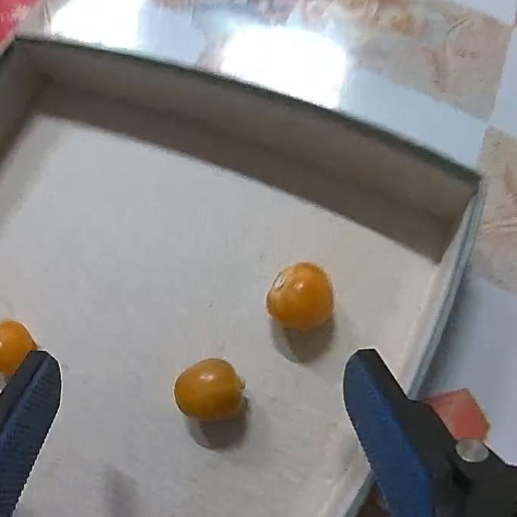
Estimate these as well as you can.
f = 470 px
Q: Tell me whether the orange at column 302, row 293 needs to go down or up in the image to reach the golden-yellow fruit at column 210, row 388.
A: down
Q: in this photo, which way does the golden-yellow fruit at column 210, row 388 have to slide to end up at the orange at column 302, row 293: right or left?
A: right
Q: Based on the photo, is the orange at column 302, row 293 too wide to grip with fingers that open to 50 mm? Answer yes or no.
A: no
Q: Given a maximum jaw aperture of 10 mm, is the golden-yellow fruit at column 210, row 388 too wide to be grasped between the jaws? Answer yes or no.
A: yes
